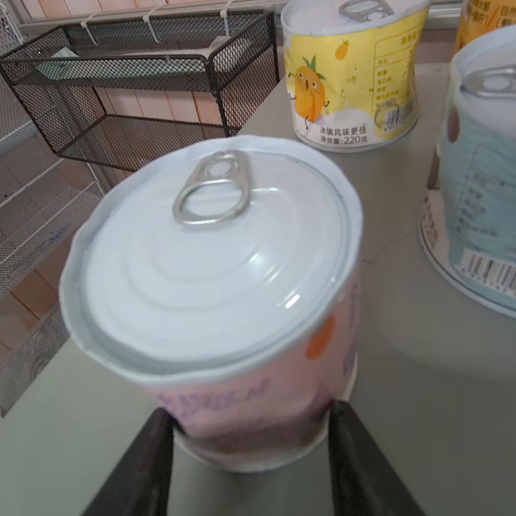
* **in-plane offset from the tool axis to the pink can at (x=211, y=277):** Left: 0.006 m, up: 0.045 m.
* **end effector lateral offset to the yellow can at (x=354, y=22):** Right: 0.055 m.
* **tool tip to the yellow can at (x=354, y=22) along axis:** 0.123 m.
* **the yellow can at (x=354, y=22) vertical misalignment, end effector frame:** Up: 0.097 m.
